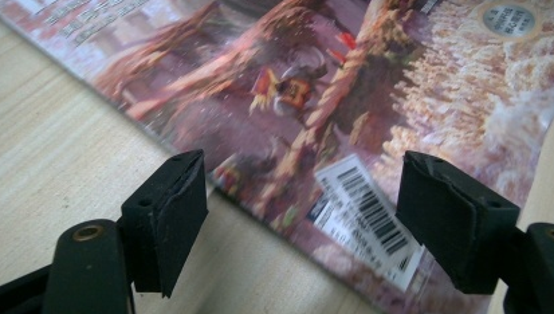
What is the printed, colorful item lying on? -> A pale wood-grain surface.
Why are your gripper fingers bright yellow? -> They aren't yellow; they're black.
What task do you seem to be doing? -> Possibly picking up or moving a magazine-like item.
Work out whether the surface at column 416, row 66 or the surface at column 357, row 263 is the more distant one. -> the surface at column 416, row 66
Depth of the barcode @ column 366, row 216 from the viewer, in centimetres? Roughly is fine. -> 10 cm
